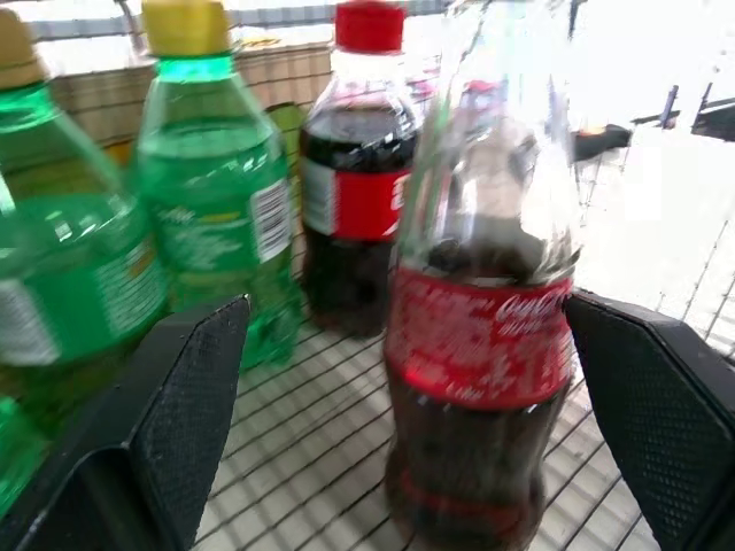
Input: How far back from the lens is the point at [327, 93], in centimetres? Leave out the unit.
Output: 22.5
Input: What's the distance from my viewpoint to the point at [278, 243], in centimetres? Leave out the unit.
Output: 22.5
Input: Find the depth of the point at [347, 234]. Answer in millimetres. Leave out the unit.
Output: 242
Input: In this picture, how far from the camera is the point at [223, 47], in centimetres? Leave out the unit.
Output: 17.7
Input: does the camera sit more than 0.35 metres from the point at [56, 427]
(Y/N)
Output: N
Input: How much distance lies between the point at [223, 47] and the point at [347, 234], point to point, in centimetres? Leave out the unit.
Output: 10.5
